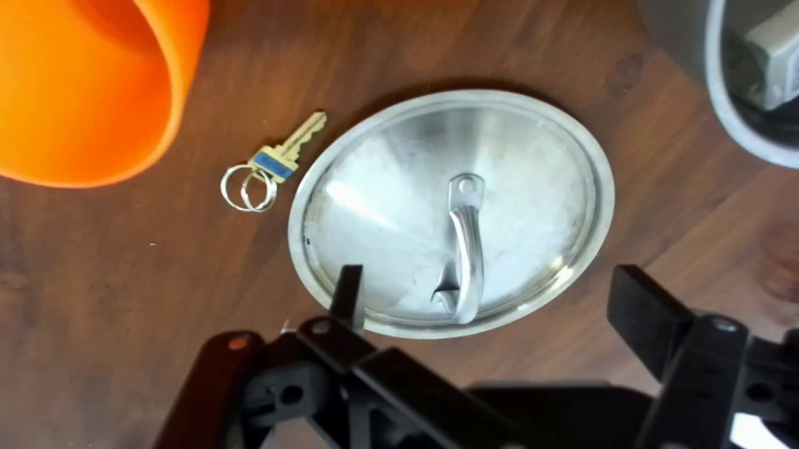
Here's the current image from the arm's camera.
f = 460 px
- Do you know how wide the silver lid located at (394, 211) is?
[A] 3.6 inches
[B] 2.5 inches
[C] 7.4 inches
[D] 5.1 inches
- C
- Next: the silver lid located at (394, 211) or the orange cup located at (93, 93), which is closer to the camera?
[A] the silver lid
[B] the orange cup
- B
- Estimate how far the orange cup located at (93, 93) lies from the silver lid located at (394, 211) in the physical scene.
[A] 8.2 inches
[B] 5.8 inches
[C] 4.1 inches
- B
